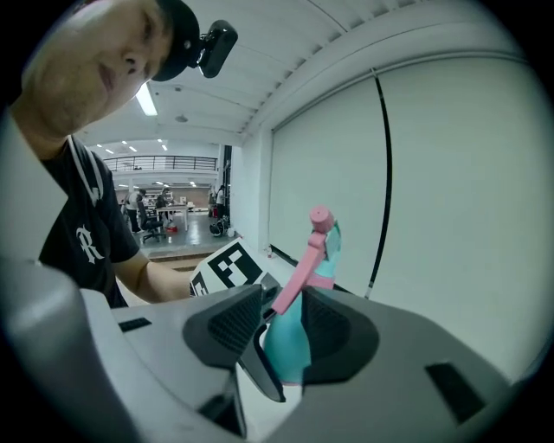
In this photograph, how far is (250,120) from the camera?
2282 millimetres

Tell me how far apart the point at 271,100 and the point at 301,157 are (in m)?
1.092

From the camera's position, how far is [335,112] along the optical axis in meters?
1.103

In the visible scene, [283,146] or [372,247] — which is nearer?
[372,247]

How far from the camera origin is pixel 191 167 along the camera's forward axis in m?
5.915

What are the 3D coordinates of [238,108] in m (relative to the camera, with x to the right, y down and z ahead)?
(-0.738, -2.020, 1.853)

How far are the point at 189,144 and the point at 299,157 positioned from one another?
23.069 ft

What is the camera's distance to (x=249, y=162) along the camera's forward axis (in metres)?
2.649

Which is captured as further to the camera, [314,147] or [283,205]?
[283,205]

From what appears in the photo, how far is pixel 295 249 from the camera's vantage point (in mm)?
1805

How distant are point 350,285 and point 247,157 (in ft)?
10.055

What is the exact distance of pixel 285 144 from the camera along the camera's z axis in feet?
6.286

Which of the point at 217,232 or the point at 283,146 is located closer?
the point at 283,146

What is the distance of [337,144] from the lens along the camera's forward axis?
45.54 inches

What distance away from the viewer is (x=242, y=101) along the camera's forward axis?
168.0 centimetres

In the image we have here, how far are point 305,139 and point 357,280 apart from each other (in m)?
1.733

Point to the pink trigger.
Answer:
(302, 275)

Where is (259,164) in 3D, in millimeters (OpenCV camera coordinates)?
(-369, -1020, 2236)
